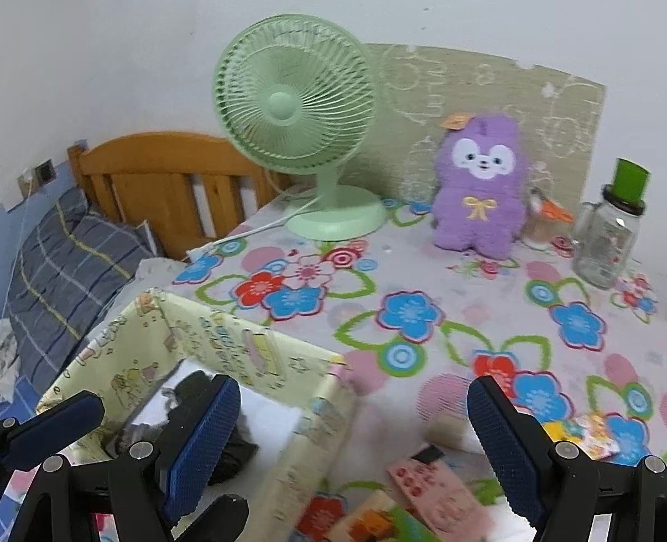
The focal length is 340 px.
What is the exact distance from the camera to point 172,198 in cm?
84.6

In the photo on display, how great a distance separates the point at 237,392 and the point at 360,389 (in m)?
0.208

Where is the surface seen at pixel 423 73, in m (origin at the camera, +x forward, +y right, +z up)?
(0.475, 0.142, 0.324)

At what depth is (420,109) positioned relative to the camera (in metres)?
0.513

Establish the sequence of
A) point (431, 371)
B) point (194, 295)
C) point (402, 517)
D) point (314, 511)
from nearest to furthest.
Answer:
point (402, 517) → point (314, 511) → point (431, 371) → point (194, 295)

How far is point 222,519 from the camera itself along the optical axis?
0.253 feet

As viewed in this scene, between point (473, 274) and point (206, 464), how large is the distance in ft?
1.380

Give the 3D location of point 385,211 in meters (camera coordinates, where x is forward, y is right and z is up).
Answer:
(0.559, 0.086, 0.100)

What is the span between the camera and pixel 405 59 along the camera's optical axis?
18.60 inches

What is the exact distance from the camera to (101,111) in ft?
2.668

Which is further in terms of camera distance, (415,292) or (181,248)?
(181,248)

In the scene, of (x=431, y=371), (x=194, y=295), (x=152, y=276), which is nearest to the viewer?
(x=431, y=371)

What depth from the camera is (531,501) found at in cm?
5.6

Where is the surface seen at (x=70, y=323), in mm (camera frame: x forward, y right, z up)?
(683, -686, -124)

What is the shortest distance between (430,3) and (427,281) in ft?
1.436

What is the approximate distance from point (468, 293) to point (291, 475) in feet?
1.050

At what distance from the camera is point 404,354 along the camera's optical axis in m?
0.332

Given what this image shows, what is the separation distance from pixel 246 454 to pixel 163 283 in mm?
442

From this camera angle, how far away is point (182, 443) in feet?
0.243

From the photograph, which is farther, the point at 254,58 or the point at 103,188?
the point at 103,188

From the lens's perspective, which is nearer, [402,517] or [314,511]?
[402,517]

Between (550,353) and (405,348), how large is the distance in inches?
6.55

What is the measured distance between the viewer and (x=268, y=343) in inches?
9.20
